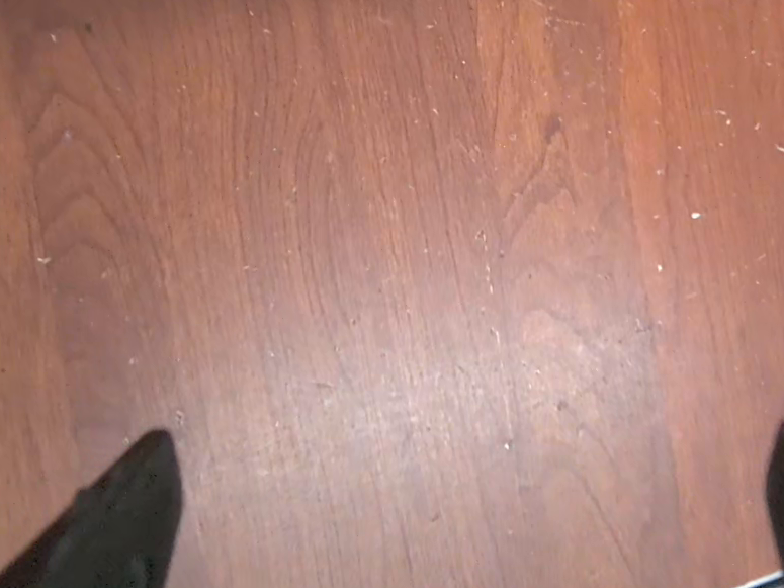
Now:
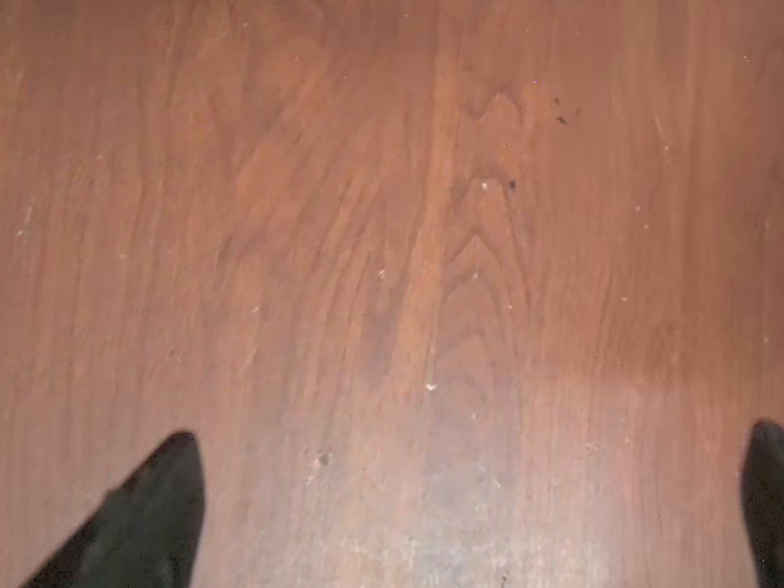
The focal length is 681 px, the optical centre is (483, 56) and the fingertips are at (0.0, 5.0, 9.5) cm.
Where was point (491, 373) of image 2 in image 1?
[113, 227]
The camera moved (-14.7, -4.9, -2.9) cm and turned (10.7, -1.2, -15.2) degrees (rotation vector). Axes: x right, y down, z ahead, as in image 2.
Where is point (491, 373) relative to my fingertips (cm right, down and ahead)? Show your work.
Same point in image 1: (113, 227)
Lens distortion: small
Corrected for the turn = (113, 227) rotated by (-10.7, 1.2, 15.2) degrees = (62, 257)
Disparity in x = 62 − 491 = -429 px
Pixels from centre = 62 − 483 = -421 px
Depth = (focal length × move right − pixels from centre × move ahead) / disparity = (681 × (-14.7) − (-421) × (-2.9)) / (-429) = (-10010.7 − 1220.9) / (-429) = -11231.6 / (-429) = 26.2 cm
Right of the camera ≈ 0.3 cm
Down from the camera ≈ 11.3 cm
Offset = (right, down, depth) − fingertips = (0.3, 11.3, 26.2) − (0.0, 5.0, 9.5) = (0.3, 6.3, 16.7) cm
Is that point where the fingertips would close? no
